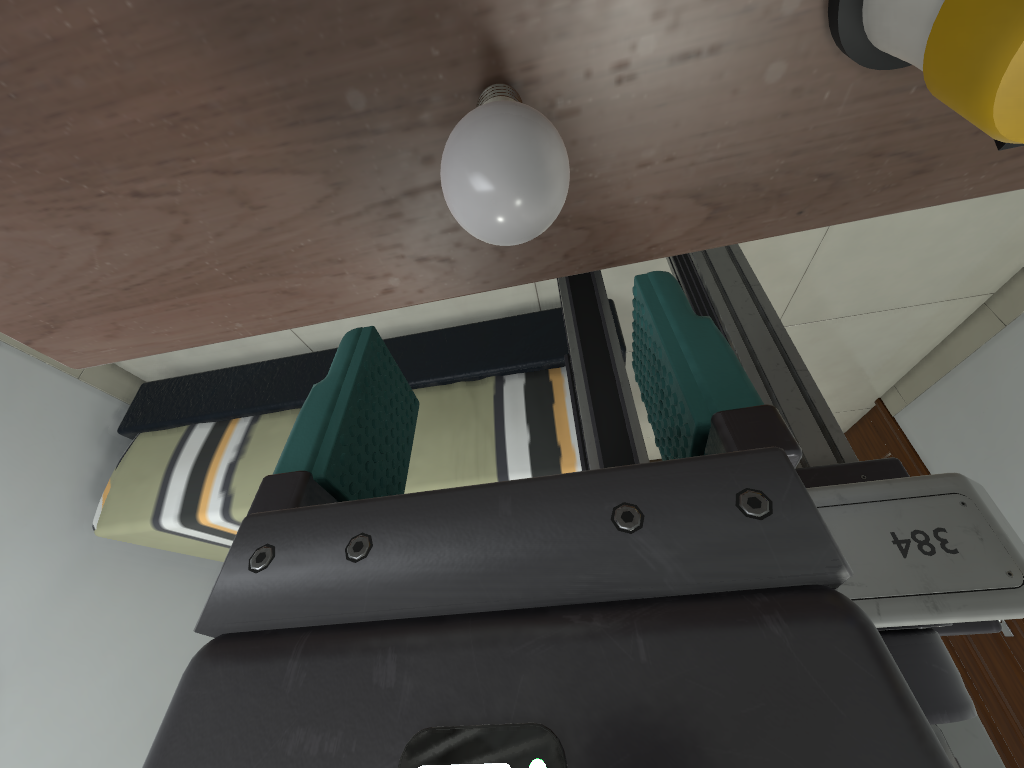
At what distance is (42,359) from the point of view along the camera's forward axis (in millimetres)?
1366

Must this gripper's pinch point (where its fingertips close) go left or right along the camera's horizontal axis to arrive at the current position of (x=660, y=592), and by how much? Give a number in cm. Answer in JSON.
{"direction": "right", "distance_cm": 2.0}

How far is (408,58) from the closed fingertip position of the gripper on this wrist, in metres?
0.181

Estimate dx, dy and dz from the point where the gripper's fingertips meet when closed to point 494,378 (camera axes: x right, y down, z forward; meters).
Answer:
(-0.056, -0.006, 1.159)

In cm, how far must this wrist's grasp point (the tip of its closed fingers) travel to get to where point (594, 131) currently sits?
18.5

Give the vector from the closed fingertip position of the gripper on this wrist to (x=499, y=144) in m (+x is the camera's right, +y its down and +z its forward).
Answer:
(-0.005, -0.081, 0.027)

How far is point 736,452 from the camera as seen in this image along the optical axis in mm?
64

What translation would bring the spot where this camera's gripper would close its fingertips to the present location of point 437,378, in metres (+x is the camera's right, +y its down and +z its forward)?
(-0.241, -0.006, 1.179)

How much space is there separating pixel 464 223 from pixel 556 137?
52mm

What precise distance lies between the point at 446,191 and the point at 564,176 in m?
0.051

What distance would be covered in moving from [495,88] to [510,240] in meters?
0.092

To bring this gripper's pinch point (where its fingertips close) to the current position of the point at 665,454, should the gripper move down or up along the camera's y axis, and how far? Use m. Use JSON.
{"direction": "down", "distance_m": 0.030}

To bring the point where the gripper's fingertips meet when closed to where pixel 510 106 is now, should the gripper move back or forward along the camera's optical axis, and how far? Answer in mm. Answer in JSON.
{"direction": "forward", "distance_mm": 32}

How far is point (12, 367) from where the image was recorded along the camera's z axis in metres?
1.295

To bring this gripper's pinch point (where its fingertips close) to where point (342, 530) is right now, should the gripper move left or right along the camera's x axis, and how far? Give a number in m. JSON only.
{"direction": "left", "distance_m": 0.029}

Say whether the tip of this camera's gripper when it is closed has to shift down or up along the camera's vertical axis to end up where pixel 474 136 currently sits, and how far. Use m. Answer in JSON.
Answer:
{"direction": "up", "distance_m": 0.086}

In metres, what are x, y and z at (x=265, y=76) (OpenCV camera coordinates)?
(-0.128, -0.160, 0.211)

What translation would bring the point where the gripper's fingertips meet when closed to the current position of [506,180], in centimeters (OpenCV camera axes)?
(-0.2, -6.9, 3.0)

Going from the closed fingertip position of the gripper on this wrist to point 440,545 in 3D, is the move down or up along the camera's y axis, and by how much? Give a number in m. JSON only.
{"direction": "down", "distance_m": 0.037}

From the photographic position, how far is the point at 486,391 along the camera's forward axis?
1.264m
